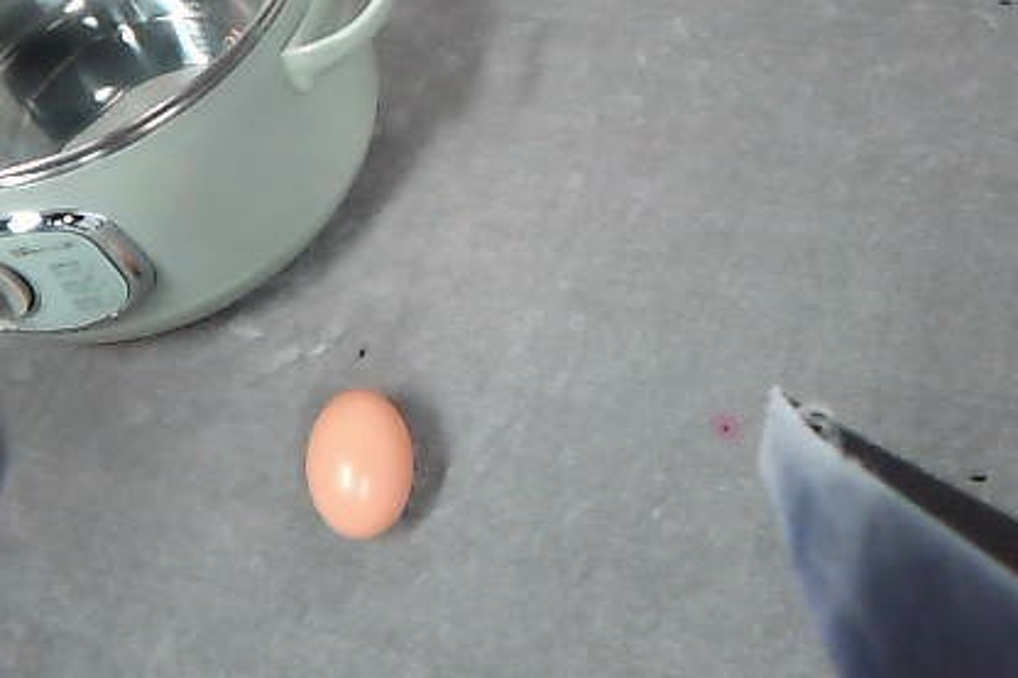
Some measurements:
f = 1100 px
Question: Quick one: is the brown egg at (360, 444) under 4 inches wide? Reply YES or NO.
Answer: YES

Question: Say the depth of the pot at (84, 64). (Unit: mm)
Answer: 566 millimeters

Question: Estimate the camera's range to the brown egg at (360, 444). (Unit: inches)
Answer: 16.7 inches

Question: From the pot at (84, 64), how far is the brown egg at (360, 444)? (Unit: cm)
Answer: 26.3 centimeters

